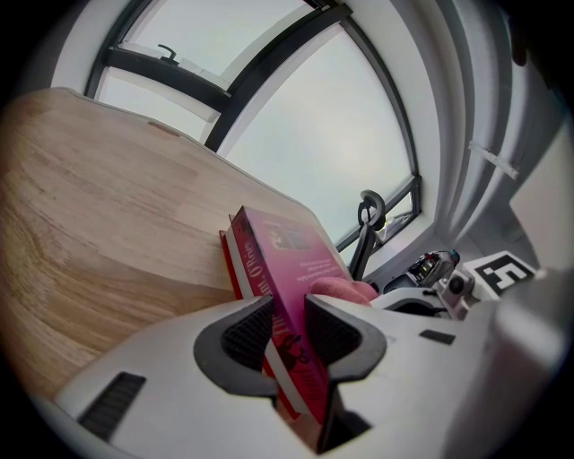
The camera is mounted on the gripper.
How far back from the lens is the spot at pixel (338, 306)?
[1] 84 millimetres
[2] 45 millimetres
[1] 84 millimetres
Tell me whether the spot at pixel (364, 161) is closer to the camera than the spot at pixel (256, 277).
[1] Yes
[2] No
[2] No
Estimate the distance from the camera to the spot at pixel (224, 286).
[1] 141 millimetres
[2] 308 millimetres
[1] 141 millimetres
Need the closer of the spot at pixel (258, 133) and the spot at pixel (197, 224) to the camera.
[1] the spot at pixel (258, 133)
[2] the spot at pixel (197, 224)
[2] the spot at pixel (197, 224)
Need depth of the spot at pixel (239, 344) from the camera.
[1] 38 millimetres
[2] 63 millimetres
[2] 63 millimetres
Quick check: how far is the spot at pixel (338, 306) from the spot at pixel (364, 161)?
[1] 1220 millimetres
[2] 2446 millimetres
[1] 1220 millimetres
